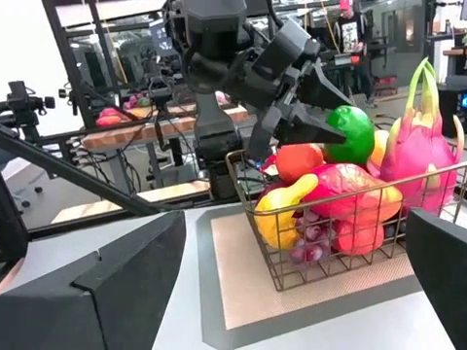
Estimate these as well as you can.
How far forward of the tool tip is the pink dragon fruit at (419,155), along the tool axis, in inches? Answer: 9.4 in
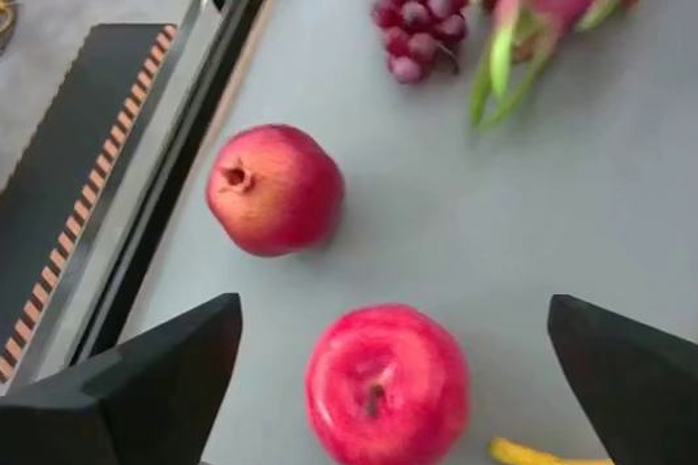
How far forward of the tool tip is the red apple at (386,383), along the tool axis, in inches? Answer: 1.6 in
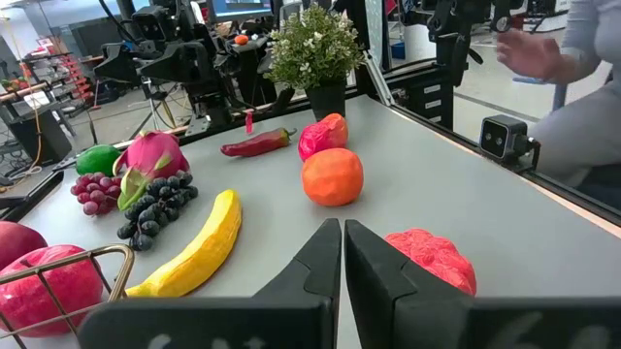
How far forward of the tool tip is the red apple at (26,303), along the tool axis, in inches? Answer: 4.5 in
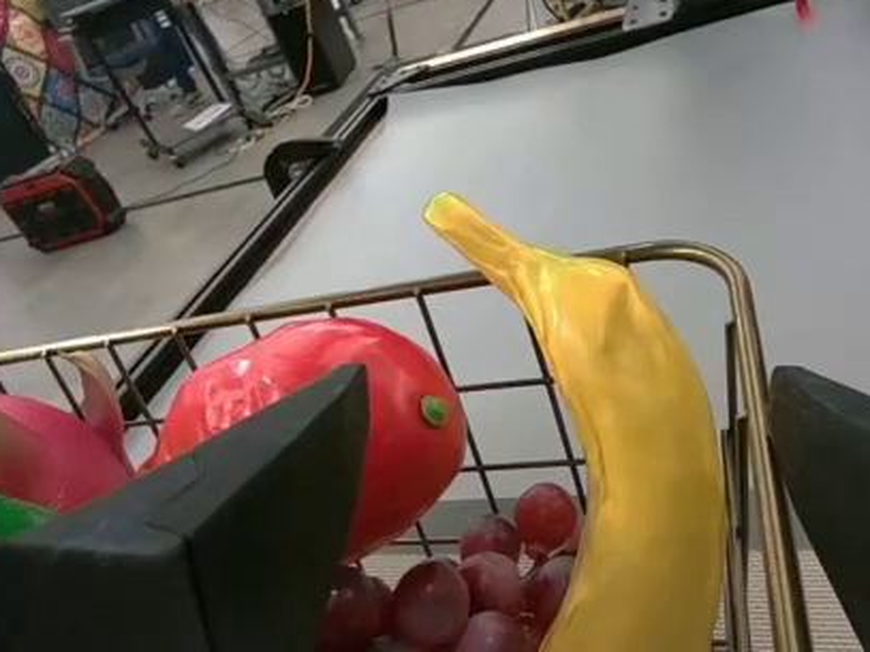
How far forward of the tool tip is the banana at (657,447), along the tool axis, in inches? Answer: 1.2 in
